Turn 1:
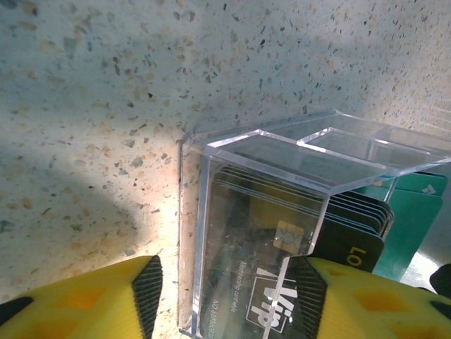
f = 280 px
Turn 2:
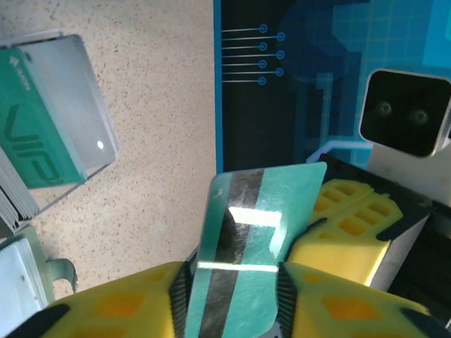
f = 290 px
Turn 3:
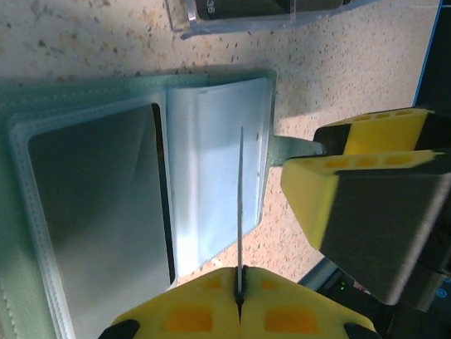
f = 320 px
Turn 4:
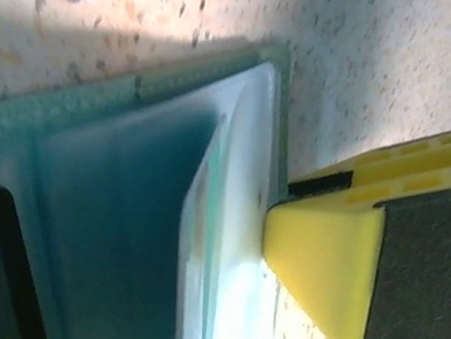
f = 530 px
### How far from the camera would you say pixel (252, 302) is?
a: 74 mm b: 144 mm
b

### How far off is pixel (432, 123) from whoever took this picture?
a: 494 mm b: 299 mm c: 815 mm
b

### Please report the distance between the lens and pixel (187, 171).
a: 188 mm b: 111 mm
b

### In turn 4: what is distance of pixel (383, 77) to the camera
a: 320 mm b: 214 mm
b

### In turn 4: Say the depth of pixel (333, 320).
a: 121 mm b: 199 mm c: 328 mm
a

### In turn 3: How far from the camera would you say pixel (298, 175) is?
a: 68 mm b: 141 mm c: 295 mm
b

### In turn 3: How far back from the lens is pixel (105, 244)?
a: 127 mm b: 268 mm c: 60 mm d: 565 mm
a

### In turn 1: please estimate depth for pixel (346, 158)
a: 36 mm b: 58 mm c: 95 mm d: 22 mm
c

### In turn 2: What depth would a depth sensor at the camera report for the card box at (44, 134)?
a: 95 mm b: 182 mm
b

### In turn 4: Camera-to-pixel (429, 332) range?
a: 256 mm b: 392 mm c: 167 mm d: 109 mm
d

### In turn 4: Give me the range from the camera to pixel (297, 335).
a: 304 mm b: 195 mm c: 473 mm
b

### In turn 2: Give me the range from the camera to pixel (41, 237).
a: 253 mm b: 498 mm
a

